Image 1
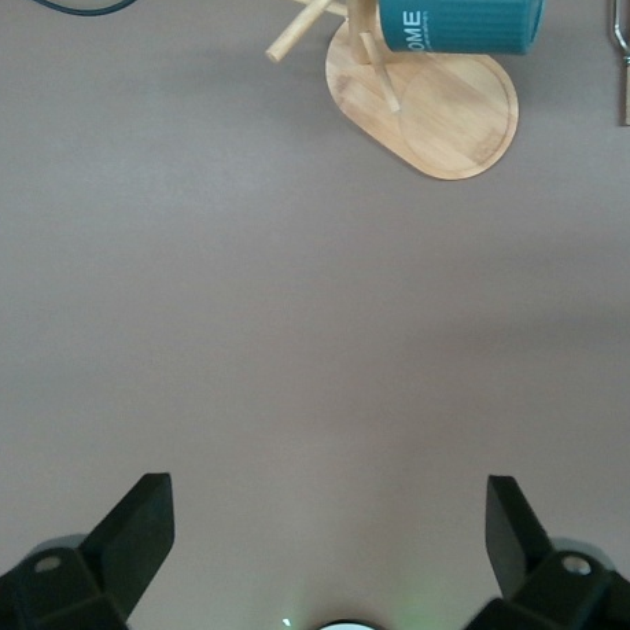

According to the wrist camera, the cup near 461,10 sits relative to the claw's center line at 234 mm up.
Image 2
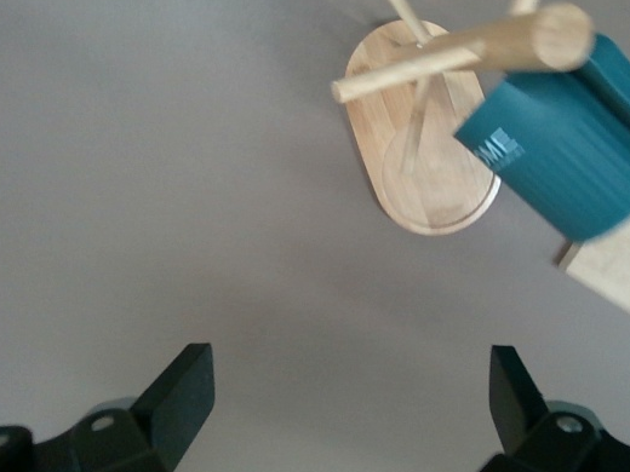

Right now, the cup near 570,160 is 151 mm from the gripper tips.
